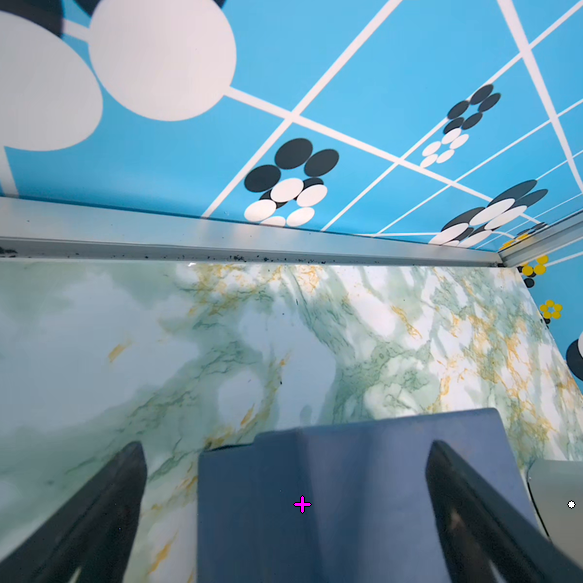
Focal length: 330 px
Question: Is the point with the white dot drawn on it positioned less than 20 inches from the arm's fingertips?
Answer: yes

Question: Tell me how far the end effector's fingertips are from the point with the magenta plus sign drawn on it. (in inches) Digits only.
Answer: 0.5

